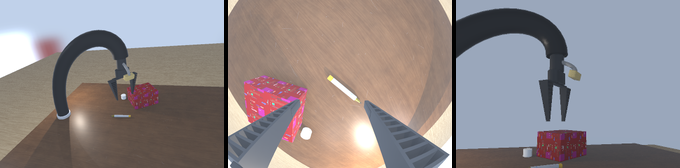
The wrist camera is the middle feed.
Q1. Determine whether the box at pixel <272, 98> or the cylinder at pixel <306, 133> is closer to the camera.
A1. box

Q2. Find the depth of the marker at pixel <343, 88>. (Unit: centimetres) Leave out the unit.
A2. 27.8

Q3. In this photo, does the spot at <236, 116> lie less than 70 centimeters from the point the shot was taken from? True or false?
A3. false

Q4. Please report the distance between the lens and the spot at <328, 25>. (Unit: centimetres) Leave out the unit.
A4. 24.6

